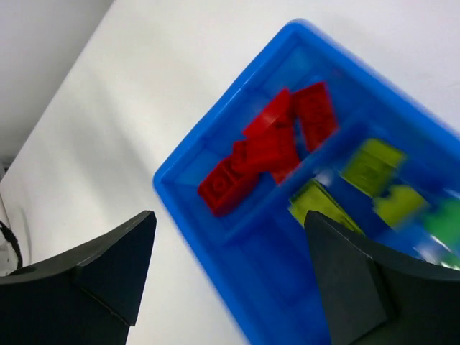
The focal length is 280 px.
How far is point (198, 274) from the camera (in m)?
0.336
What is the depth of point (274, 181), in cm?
30.0
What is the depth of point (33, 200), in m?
0.534
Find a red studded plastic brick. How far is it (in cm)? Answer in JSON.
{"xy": [226, 187], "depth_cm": 28.3}
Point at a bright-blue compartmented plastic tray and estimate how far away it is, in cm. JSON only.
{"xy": [251, 251], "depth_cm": 29.8}
